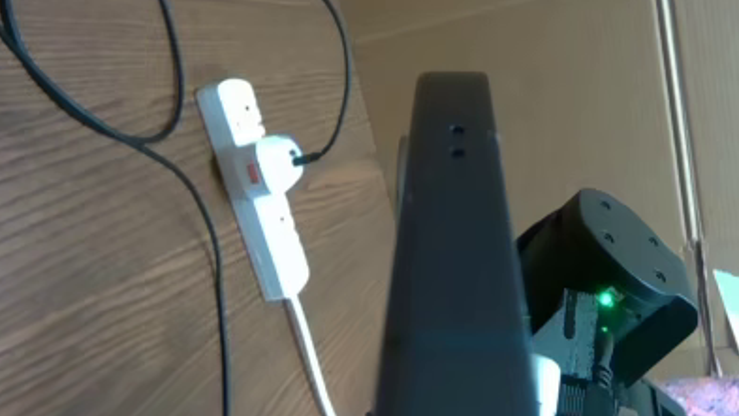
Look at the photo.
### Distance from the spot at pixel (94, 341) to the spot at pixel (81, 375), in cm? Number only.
2.3

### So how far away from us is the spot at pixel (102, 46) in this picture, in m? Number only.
0.471

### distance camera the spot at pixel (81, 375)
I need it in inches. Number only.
15.8

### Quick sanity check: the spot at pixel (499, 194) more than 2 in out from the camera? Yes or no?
yes

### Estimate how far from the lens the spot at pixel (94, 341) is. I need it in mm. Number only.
415

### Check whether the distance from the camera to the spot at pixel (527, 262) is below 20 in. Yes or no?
yes

